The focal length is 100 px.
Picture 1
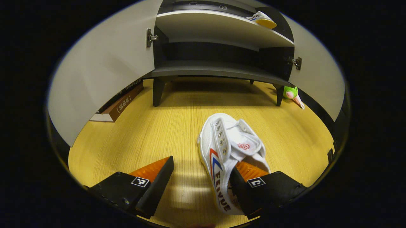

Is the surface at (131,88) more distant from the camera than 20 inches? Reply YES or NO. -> NO
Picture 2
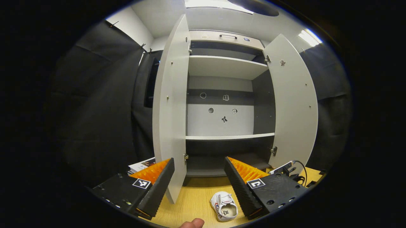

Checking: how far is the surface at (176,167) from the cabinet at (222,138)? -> about 9.2 inches
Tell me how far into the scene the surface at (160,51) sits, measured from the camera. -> about 35.8 inches
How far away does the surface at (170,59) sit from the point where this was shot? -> about 7.6 inches
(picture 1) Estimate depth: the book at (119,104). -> about 9.6 inches
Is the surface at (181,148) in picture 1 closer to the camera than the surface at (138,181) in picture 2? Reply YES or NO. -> NO
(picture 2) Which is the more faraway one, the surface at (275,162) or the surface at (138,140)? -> the surface at (138,140)
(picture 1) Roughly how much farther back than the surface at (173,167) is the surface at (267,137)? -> about 2.8 inches
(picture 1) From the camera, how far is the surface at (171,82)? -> about 18.2 inches
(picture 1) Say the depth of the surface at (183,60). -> about 14.2 inches
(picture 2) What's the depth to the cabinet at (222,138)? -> about 16.1 inches
